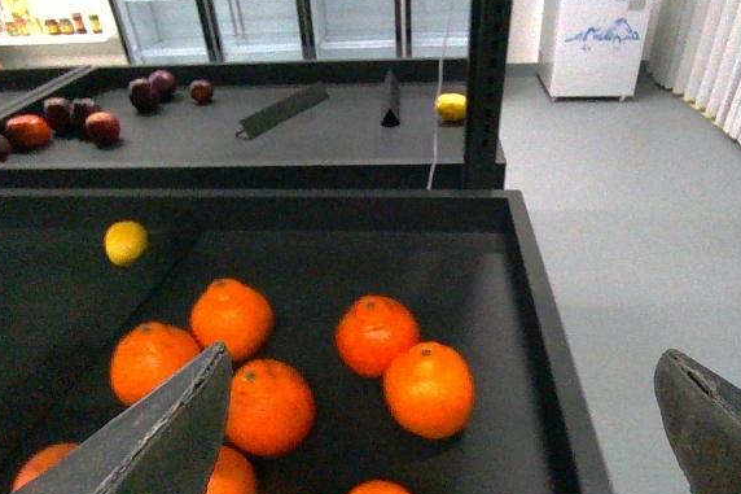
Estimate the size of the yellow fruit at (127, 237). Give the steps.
Actual size ~ 6.8 cm
Edges: (109, 256), (140, 225)
Size in the image = sqrt((140 - 109)**2 + (256 - 225)**2) = 44 px
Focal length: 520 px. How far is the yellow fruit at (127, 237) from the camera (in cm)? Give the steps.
Distance = focal length * actual size / size in the image = 520 * 6.8 / 44 = 80.4 cm
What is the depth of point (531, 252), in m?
0.74
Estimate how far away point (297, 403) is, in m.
0.51
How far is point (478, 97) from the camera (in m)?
0.80
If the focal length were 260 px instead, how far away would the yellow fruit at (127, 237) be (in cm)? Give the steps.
Distance = focal length * actual size / size in the image = 260 * 6.8 / 44 = 40.2 cm
